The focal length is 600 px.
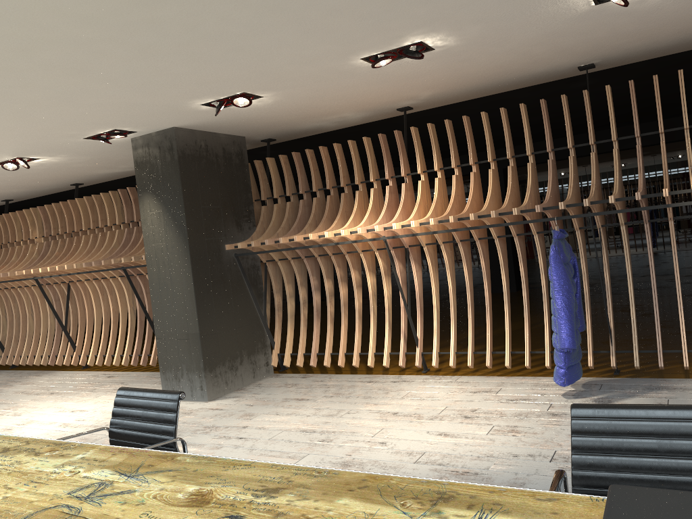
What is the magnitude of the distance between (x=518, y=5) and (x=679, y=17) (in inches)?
59.8

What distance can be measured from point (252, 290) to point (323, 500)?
5.21 m

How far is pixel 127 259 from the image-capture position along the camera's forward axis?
24.0 feet

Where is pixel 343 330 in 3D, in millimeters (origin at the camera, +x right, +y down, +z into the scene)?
(-26, 895, 6624)

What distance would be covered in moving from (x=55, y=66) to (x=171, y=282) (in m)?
2.77

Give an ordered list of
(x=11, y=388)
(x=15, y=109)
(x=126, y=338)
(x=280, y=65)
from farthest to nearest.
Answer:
(x=126, y=338) → (x=11, y=388) → (x=15, y=109) → (x=280, y=65)

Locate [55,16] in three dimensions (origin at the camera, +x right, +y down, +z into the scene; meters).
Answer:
(-1.49, -1.20, 3.08)

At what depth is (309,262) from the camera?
683 centimetres

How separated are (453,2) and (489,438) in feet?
9.26

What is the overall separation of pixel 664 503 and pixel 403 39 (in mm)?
3502

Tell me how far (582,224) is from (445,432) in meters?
2.44

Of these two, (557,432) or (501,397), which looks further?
(501,397)

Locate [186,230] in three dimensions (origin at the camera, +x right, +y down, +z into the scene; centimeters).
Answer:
(-160, -19, 600)

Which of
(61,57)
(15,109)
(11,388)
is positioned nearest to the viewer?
(61,57)

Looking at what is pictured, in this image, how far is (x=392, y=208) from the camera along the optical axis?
6291 millimetres

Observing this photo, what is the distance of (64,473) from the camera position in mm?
2145

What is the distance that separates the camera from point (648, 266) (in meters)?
11.3

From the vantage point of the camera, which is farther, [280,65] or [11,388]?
[11,388]

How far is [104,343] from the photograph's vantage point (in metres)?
8.64

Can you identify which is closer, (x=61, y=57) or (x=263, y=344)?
(x=61, y=57)

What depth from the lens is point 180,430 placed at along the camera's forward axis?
5125 millimetres

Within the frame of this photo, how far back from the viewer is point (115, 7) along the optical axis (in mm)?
3054

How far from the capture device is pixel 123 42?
3.56 m
